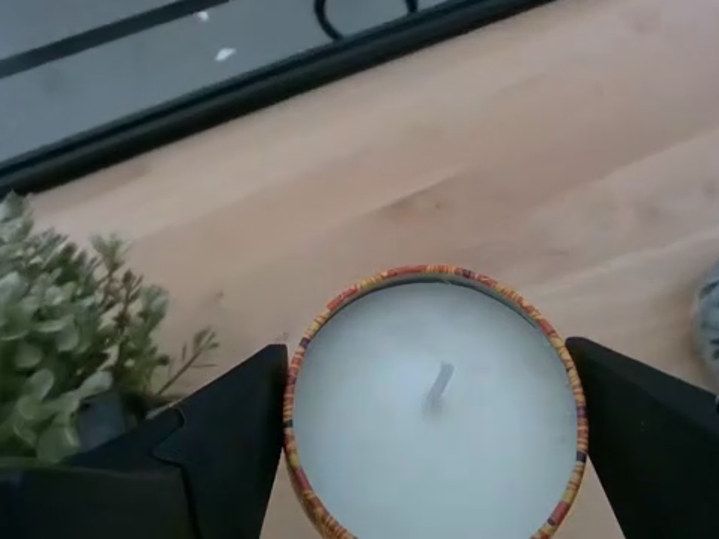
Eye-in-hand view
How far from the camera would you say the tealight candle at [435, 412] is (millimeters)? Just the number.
94
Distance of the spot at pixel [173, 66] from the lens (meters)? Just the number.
1.473
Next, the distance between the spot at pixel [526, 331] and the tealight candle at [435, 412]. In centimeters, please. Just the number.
2.6
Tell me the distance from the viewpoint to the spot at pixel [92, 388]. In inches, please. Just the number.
4.8
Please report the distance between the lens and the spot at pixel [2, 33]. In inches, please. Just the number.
60.1
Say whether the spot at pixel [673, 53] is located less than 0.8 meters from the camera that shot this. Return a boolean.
True
